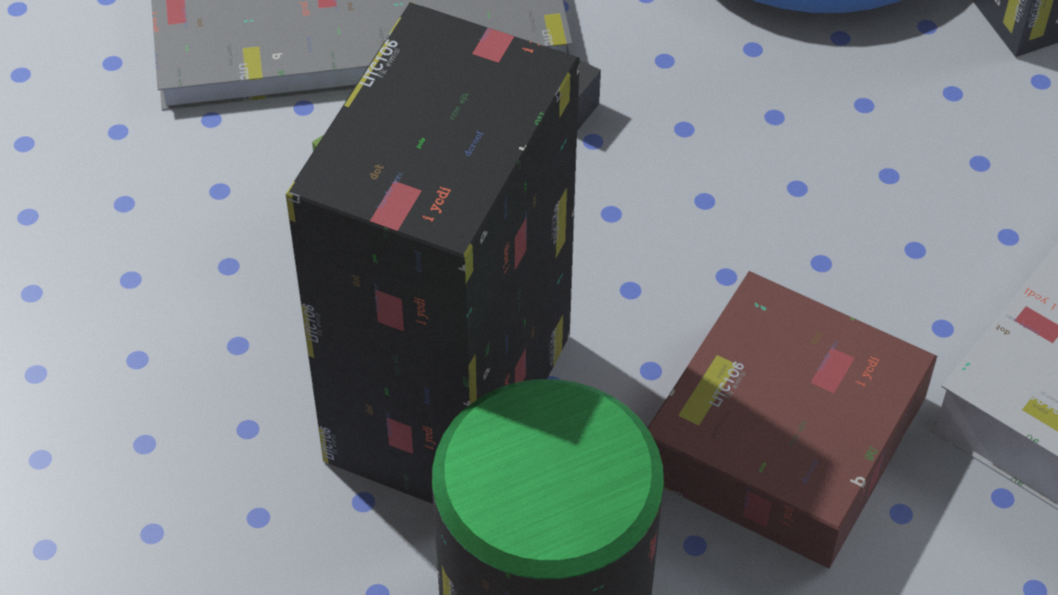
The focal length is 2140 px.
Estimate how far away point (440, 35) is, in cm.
71.8
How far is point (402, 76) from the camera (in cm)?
70.7
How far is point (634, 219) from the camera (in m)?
0.880
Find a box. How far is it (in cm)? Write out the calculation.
Location: (789, 416)
Endpoints: (732, 520), (837, 310)
Size in pixels = √((837 − 732)² + (520 − 310)²) = 235 px
Physical size ≈ 9.1 cm
Depth = focal length × physical size ÷ size in pixels = 2140 × 9.1 ÷ 235 = 82.9 cm
